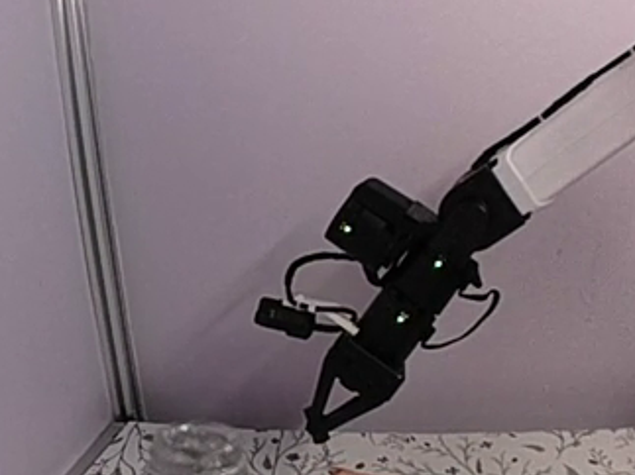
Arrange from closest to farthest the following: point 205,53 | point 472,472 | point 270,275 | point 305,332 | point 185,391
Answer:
point 305,332, point 472,472, point 205,53, point 270,275, point 185,391

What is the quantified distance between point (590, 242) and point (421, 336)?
260 mm

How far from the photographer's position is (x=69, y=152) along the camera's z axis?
2.413 ft

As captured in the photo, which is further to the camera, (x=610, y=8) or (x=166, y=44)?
(x=166, y=44)

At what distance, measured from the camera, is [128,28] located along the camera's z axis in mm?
721

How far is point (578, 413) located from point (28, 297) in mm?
650

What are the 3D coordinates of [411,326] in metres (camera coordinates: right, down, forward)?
(0.083, 0.077, 0.577)

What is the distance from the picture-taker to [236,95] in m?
0.73

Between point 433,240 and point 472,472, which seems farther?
point 472,472

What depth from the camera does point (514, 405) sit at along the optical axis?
2.534ft

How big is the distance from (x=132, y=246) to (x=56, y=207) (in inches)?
4.63

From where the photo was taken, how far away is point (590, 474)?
2.016 ft

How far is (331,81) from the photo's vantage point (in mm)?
711

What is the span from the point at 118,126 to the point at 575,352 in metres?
0.60

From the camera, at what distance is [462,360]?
76.6 cm

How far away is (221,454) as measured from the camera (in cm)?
8.4

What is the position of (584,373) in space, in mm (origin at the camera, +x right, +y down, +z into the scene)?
(323, 159, 751)

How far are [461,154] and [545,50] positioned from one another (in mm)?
147

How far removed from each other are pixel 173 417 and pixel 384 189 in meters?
0.46

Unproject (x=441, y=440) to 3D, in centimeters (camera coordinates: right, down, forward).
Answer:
(14.1, 22.0, 70.7)

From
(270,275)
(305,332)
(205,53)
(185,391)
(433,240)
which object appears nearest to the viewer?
(433,240)

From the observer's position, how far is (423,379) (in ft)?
2.56

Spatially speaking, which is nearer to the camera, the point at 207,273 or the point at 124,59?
the point at 124,59
